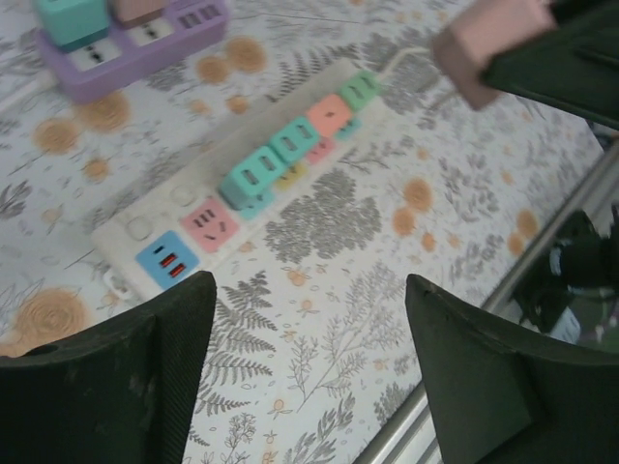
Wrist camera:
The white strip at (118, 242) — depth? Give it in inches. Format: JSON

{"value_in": 10.7}

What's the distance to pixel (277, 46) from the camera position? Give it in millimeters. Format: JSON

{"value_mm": 395}

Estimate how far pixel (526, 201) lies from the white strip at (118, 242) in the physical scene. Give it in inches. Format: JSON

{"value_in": 19.5}

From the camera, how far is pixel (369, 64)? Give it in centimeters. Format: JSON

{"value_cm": 44.2}

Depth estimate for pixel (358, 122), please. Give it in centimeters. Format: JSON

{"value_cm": 37.8}

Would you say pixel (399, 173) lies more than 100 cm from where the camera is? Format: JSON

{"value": false}

